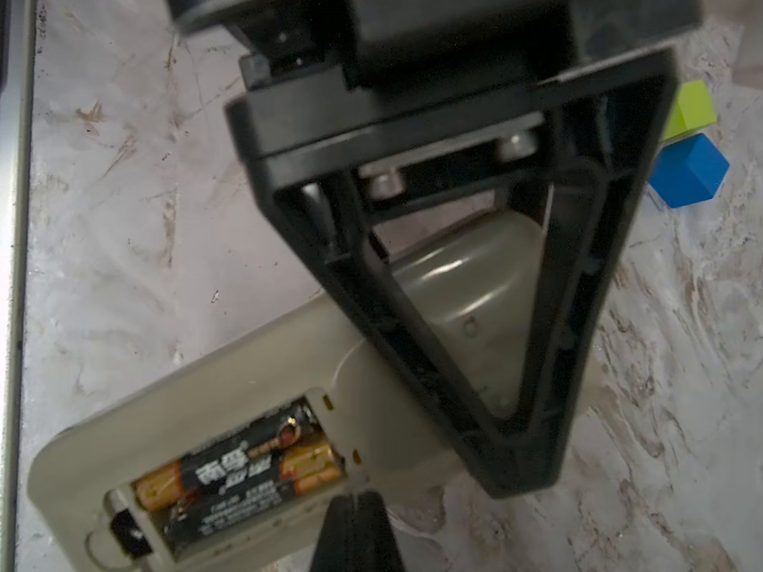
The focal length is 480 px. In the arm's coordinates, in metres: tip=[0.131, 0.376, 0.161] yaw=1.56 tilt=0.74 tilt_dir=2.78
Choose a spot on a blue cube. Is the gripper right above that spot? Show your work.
Blue cube: pixel (691, 166)
Going straight down, the gripper lands at: (329, 498)
Gap right in the image ≈ 0.264 m
Gap up in the image ≈ 0.140 m
Image right, in the arm's axes = (cos(yaw), sin(yaw)) = (cos(1.56), sin(1.56)) = (0.011, 1.000)
Image up, in the arm's axes = (-sin(yaw), cos(yaw)) = (-1.000, 0.011)
Move = gap right × image right + gap up × image up = 0.264 × (0.011, 1.000) + 0.140 × (-1.000, 0.011) = (-0.137, 0.266) m
New position = tip + move = (0.131, 0.376) + (-0.137, 0.266) = (-0.006, 0.642) m
Length of the move = √((-0.137)² + 0.266²) = 0.299 m
Lined up (within 0.02 m)? 0.299 ≥ 0.02, so no
